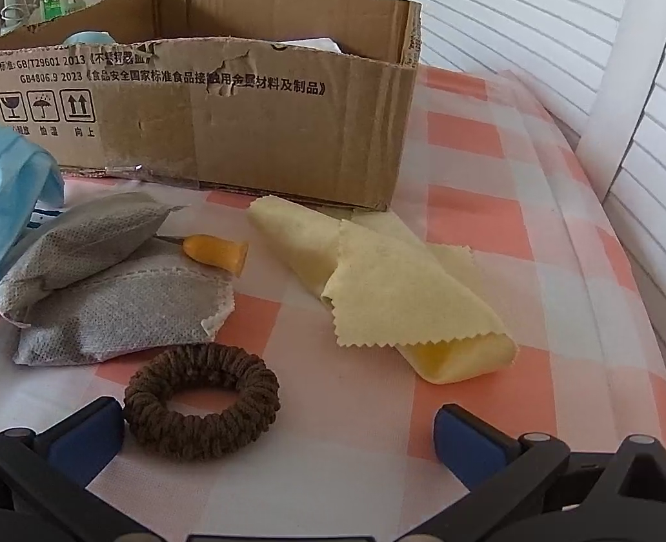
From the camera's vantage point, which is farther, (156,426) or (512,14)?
(512,14)

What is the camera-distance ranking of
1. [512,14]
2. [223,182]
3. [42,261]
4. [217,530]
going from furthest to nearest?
[512,14], [223,182], [42,261], [217,530]

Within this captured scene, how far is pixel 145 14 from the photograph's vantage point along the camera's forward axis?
38.4cm

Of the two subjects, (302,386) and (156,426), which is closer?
(156,426)

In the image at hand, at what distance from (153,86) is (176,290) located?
10.8cm

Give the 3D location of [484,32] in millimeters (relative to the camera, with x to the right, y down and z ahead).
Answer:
(196, -299, 534)

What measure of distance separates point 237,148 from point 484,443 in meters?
0.172

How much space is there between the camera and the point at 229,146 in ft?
0.722

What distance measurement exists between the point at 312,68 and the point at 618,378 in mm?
183

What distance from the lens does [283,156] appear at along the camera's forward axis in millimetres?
220

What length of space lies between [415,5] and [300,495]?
0.372 m

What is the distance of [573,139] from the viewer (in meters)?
0.420

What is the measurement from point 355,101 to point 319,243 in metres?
0.065

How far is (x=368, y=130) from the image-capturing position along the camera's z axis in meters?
0.204

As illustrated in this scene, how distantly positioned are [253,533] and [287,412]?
4.3 centimetres

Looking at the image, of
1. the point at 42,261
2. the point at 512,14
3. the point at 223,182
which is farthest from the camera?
the point at 512,14

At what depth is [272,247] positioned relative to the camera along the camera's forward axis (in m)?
0.204

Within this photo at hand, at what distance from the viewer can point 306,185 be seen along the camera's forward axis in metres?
0.229

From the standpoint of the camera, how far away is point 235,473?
0.436ft

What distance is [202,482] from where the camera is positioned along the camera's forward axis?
0.129m

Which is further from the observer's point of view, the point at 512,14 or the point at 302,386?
the point at 512,14

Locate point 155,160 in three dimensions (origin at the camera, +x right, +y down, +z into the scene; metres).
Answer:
(-0.089, -0.057, 0.230)

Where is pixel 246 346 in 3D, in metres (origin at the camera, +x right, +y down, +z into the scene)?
(-0.031, 0.027, 0.171)
